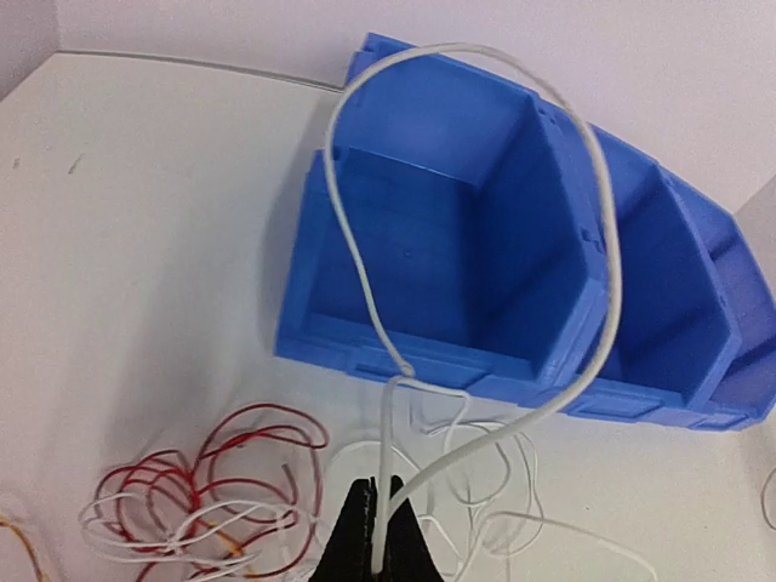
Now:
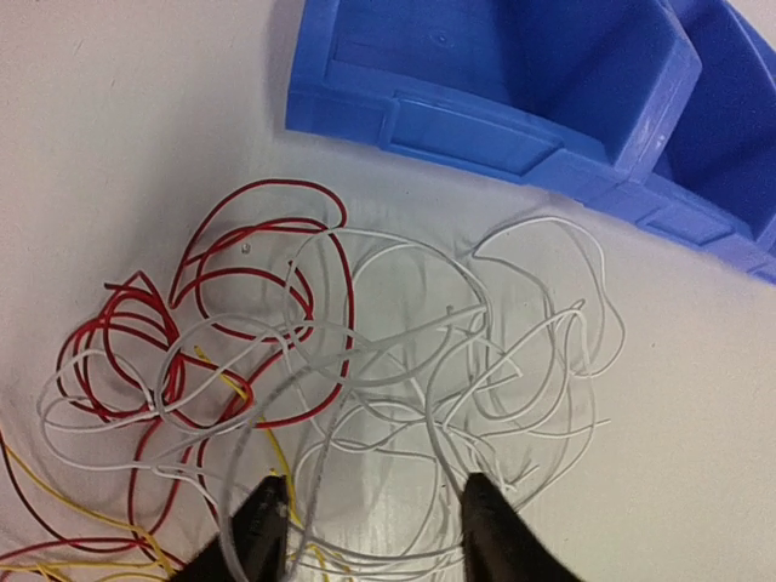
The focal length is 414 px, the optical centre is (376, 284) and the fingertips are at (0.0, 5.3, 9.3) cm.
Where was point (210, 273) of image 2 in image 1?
[221, 464]
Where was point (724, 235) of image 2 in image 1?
[654, 409]
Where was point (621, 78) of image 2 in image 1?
[546, 305]
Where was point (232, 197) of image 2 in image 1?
[236, 414]
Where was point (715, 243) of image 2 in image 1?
[647, 415]
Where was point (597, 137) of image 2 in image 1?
[523, 357]
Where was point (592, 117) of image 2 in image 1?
[524, 335]
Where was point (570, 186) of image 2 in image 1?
[503, 395]
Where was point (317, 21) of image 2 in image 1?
[299, 285]
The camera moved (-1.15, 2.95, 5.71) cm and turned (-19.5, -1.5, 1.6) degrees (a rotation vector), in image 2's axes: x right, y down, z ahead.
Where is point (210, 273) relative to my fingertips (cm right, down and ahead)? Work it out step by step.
In image 1: (221, 464)
Lens distortion: too large to triangulate
Depth: about 15.9 cm
Right of the camera: about -6.7 cm
Down from the camera: about -0.4 cm
Offset = (right, down, depth) - fingertips = (-6.7, -0.4, 15.9) - (0.0, 5.3, 9.3) = (-6.7, -5.7, 6.6) cm
Between the fingers? no
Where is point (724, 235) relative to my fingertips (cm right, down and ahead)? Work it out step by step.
In image 1: (654, 409)
Lens distortion: too large to triangulate
Depth: about 19.5 cm
Right of the camera: about 21.9 cm
Down from the camera: about -3.0 cm
Offset = (right, down, depth) - fingertips = (21.9, -3.0, 19.5) - (0.0, 5.3, 9.3) = (21.9, -8.3, 10.2) cm
Between the fingers? no
